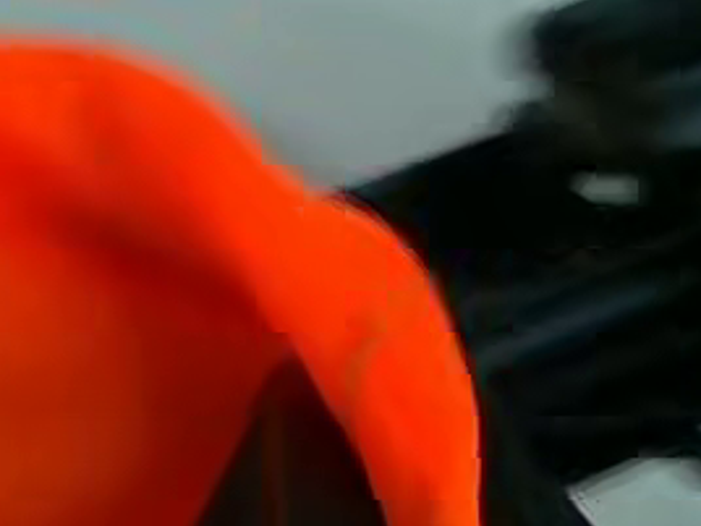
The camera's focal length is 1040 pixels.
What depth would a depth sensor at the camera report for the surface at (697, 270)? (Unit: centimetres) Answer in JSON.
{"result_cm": 11.1}

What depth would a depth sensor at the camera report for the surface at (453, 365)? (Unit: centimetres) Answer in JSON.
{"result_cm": 7.1}

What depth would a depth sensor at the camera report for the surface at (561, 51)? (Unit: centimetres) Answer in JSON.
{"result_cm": 11.5}

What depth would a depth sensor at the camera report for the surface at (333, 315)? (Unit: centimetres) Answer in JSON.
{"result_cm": 7.7}

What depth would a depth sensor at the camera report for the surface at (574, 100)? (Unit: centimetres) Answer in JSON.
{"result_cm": 11.3}

